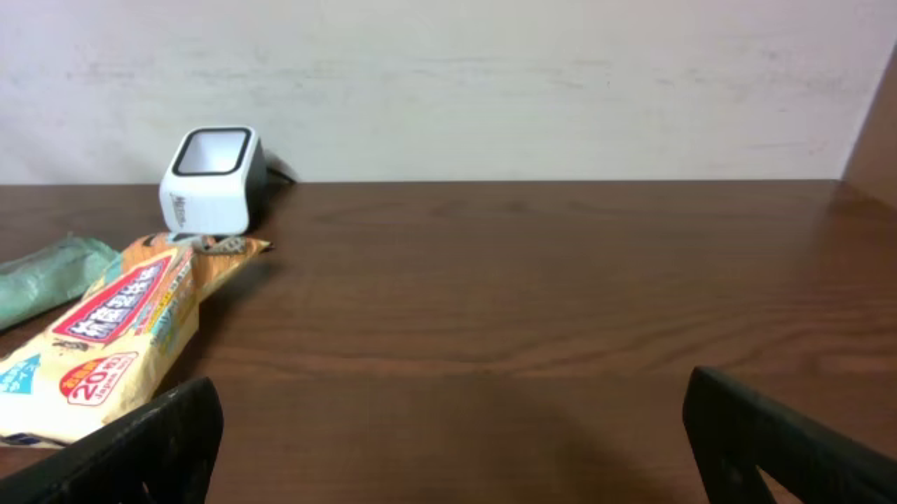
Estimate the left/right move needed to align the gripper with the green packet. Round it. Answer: About 33 centimetres to the left, I think.
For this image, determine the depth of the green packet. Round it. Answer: Approximately 37 centimetres.
